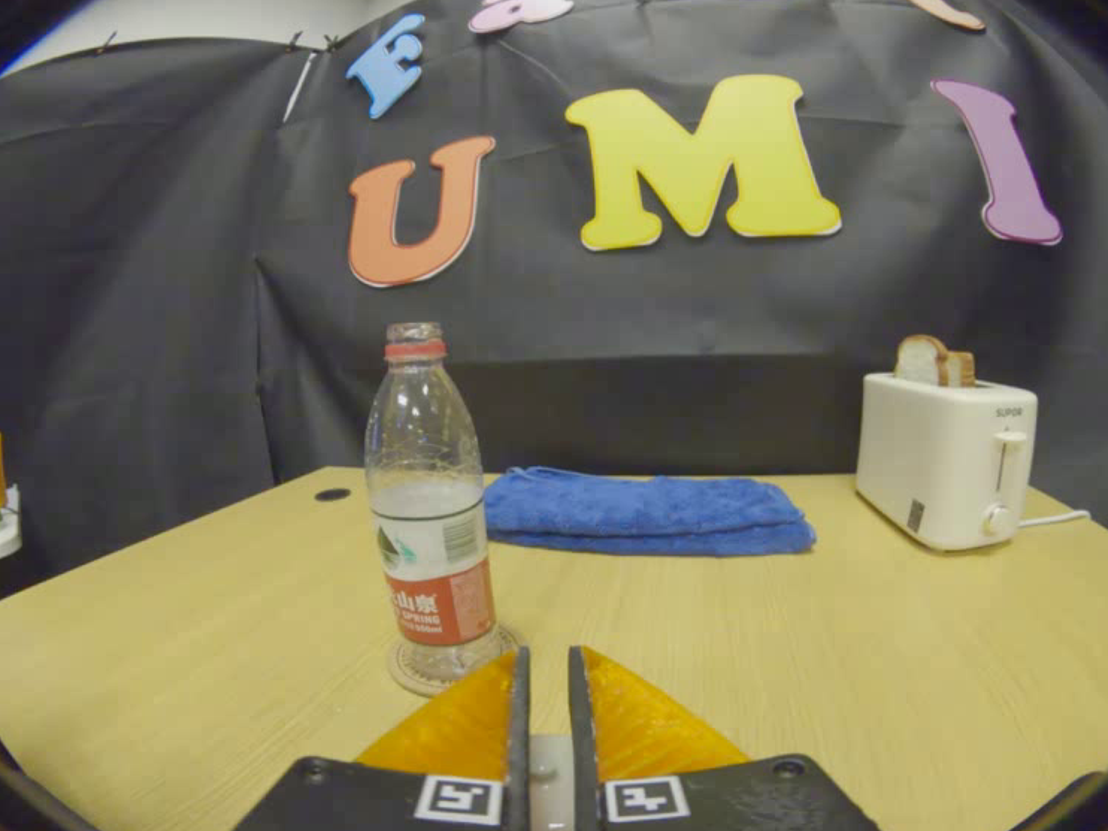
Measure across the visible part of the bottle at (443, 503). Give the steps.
True span ≈ 5.6 cm
Edges: (372, 513), (482, 498)
Span in pixels = sqrt((482 - 372)^2 + (513 - 498)^2) = 111 px
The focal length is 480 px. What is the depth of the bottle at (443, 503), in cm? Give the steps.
Distance = focal length * true span / span in pixels = 480 * 5.6 / 111 = 24.2 cm
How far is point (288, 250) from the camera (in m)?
0.838
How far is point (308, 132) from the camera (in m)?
0.841
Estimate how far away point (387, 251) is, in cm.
76.8
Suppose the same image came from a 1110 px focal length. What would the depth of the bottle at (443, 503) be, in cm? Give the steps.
Distance = focal length * true span / span in pixels = 1110 * 5.6 / 111 = 56.0 cm
